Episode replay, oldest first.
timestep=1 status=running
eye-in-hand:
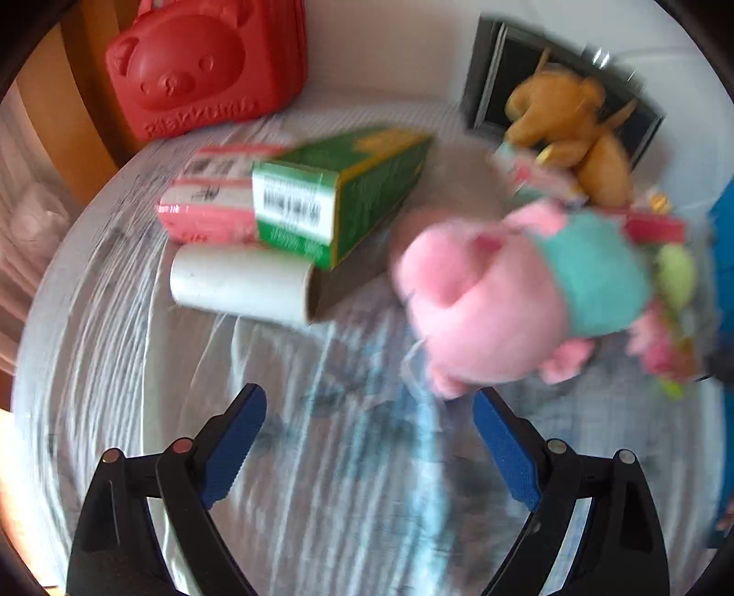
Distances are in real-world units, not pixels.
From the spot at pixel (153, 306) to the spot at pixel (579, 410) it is 35.1 centimeters.
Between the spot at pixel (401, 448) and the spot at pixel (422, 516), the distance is 4.7 centimeters.
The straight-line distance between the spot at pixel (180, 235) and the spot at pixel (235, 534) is 23.9 centimeters.
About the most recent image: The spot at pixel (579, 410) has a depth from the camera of 16.1 centimeters.
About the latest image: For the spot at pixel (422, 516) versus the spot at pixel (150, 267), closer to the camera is the spot at pixel (422, 516).
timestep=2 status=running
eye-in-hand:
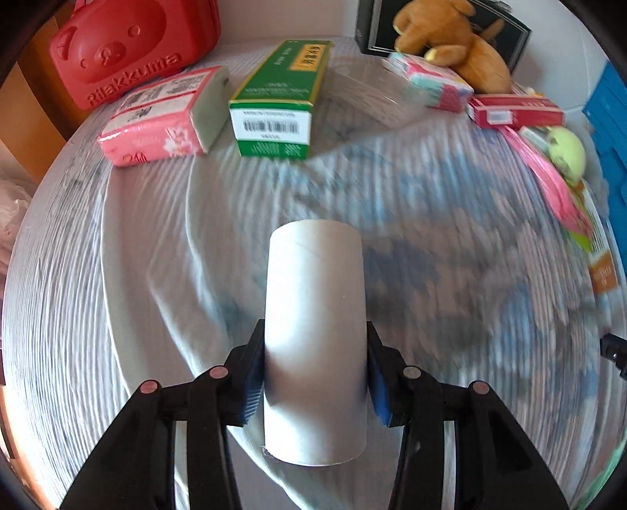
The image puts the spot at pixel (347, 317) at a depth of 9.0 centimeters.
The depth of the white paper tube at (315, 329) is 8.6 centimeters.
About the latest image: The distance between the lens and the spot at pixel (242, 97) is 11.9 centimeters.
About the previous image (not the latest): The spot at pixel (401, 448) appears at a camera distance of 15.3 centimeters.
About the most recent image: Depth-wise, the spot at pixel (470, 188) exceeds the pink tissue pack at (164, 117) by 3.4 centimeters.
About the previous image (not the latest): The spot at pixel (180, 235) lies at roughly 20.5 centimeters from the camera.
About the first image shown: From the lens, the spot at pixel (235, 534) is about 12.0 centimeters away.
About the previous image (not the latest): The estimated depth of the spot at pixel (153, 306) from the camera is 18.5 centimeters.
